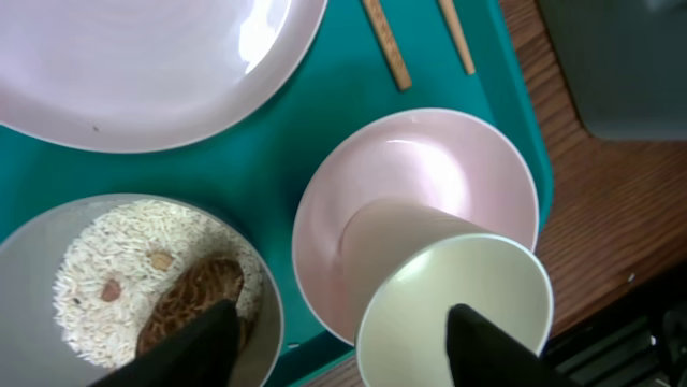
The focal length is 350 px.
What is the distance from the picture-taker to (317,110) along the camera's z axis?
0.18 meters

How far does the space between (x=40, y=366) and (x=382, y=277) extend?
16.6 cm

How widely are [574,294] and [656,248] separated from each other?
69 mm

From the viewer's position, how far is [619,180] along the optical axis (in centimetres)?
23.2

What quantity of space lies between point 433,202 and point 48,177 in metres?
0.20

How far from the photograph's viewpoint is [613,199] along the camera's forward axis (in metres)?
0.23

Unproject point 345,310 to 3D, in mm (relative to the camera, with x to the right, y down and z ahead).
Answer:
(0, 57, 172)

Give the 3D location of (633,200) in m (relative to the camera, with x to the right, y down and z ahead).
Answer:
(0.199, 0.004, 0.237)

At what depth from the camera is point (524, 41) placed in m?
0.20

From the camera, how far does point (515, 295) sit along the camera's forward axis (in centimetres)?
13.8

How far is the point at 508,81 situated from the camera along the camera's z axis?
19.0 centimetres

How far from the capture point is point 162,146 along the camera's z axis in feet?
0.52

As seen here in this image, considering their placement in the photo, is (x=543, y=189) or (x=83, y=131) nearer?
(x=83, y=131)

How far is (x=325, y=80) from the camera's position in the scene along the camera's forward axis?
18.2 centimetres

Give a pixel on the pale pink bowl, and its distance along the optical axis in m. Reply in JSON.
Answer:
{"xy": [429, 172], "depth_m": 0.193}

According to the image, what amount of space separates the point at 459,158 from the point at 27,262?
20.5cm

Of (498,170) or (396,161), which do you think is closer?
(498,170)

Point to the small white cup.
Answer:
[449, 302]

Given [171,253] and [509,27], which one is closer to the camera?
[171,253]
